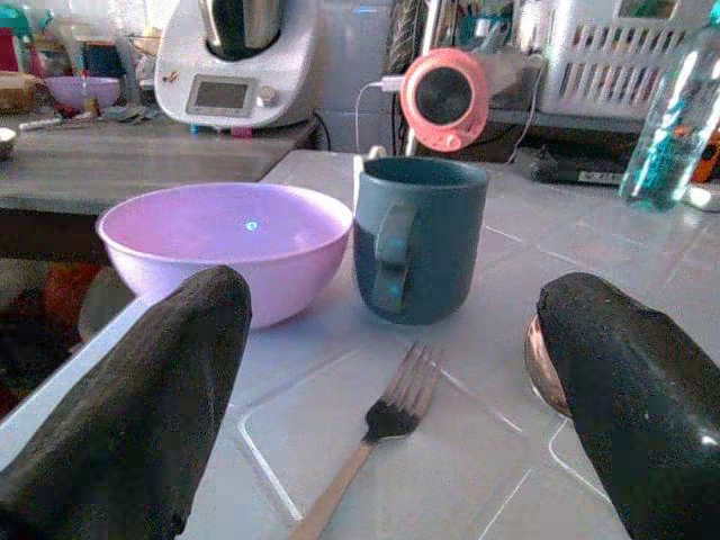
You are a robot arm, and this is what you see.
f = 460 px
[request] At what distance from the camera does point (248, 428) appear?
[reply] 19.2cm
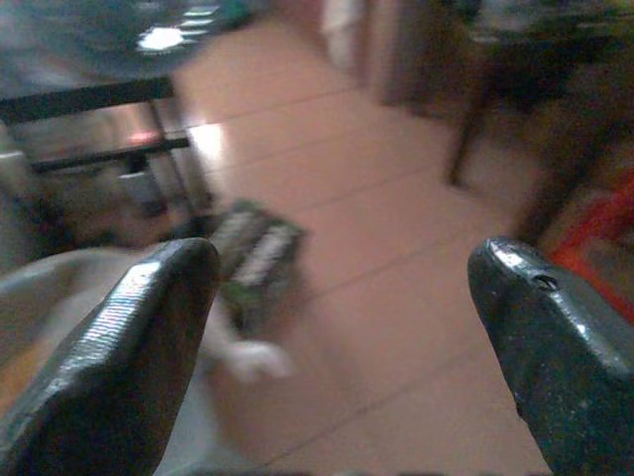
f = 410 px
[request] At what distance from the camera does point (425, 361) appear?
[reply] 85.3cm
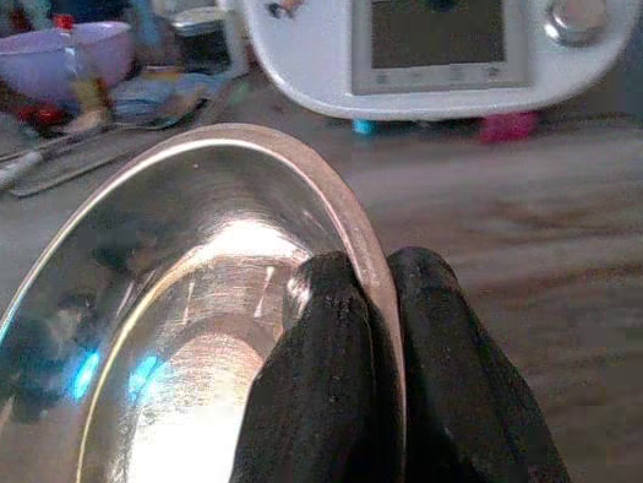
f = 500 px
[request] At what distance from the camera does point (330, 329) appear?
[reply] 6.9cm
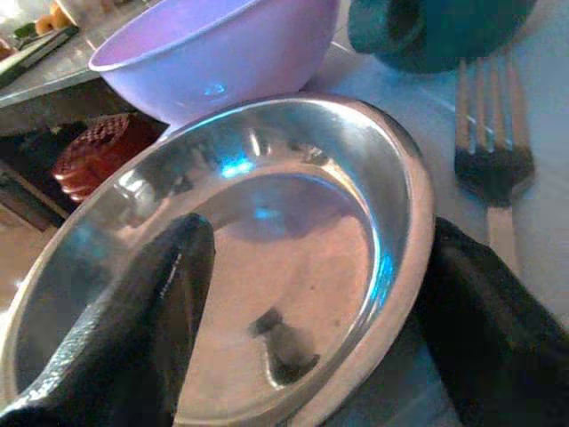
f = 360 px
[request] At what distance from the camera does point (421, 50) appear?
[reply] 15.0cm
